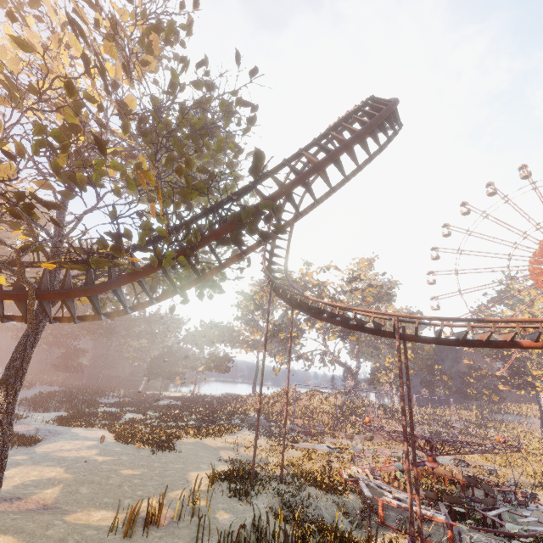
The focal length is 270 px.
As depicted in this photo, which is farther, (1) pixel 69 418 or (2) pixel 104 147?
(1) pixel 69 418

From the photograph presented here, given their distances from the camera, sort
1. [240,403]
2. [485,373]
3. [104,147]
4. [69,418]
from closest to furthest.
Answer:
[104,147]
[69,418]
[240,403]
[485,373]

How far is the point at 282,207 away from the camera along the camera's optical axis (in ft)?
27.3

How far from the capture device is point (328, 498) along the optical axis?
15.0 meters

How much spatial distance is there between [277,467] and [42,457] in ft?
47.9

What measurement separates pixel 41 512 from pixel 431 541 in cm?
1701

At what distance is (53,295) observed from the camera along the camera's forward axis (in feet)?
30.1

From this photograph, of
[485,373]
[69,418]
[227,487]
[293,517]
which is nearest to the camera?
[293,517]

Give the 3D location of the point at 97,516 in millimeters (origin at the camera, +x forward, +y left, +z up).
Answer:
(10602, 6775, -9558)

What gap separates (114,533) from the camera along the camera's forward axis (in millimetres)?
9664

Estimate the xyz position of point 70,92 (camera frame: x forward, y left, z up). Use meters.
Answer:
(4.82, 3.56, 3.18)

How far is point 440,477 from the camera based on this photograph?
2125 centimetres

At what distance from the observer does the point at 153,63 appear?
11703 mm

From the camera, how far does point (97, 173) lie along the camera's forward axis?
21.4 ft

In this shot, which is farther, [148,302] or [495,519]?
[495,519]

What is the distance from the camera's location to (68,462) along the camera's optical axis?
607 inches

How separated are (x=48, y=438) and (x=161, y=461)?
949 cm

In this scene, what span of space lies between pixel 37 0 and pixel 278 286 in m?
17.6

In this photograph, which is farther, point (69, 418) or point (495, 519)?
point (69, 418)

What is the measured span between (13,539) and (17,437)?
13288mm

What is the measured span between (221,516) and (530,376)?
194 ft

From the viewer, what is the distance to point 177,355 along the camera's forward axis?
171 ft

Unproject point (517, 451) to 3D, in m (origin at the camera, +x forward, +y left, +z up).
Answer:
(15.30, -13.85, -10.16)
